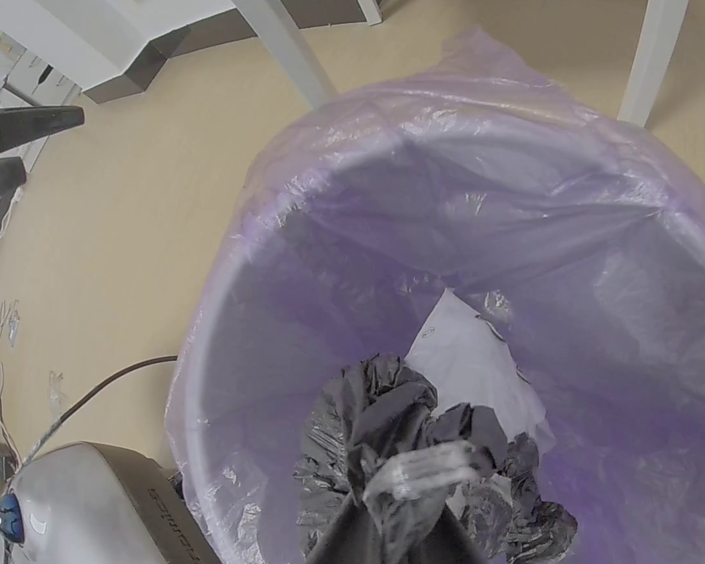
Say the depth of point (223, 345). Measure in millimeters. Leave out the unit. 151
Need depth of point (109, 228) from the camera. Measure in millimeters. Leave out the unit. 730
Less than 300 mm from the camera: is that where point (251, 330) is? yes
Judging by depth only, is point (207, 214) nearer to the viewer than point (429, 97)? no
